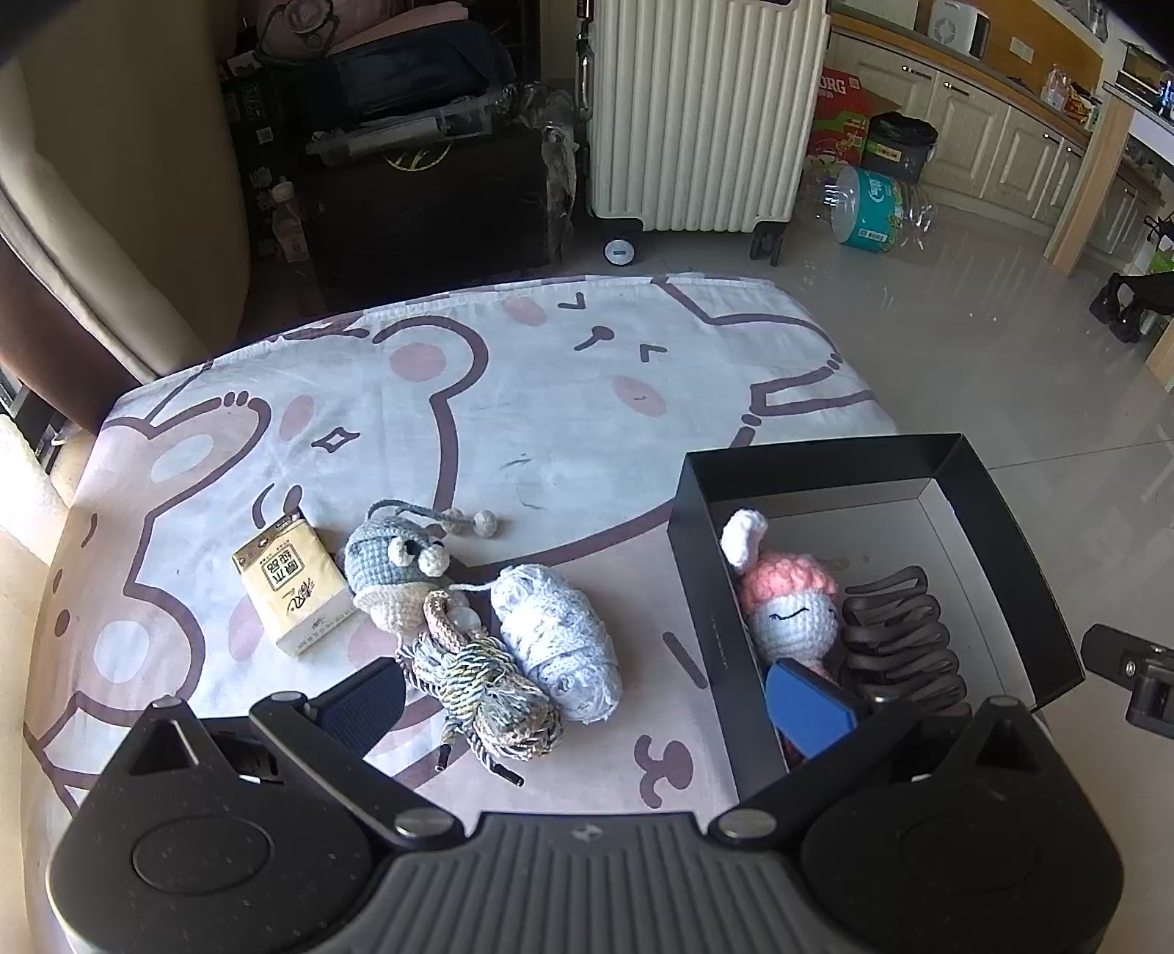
To get the bear-print cloth at (552,405) onto the grey crochet toy at (393,564), is the required image direction down or up? down
Is the bear-print cloth at (552,405) closer to the camera or farther from it than the white yarn roll at (552,630)? farther
Tell me: right or left, which way does the grey crochet toy at (393,564) have to move to be centred across the width of the photo? right
From the camera's point of view, does the bear-print cloth at (552,405) need to move closer or farther to get to the grey crochet toy at (393,564)? closer
On screen, relative to the bear-print cloth at (552,405), is the white yarn roll at (552,630) up or down? down
Based on the image, is the white yarn roll at (552,630) more than 2 cm across? Reply YES or NO. YES
